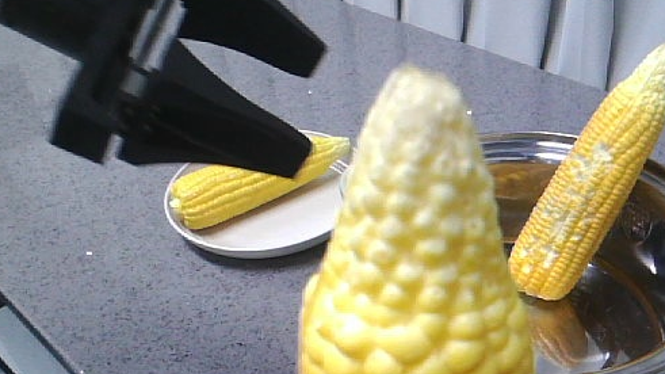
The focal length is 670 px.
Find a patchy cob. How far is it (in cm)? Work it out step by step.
Position in the image: (574, 213)
Opposite edges: (572, 152), (631, 188)
Size in pixels = √((631 − 572)² + (188 − 152)²) = 69 px
Real size ≈ 4.5 cm
Distance = focal length × real size / size in pixels = 670 × 4.5 / 69 = 43.7 cm
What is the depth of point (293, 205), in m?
0.66
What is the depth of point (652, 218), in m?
0.44
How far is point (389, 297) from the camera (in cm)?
9.7
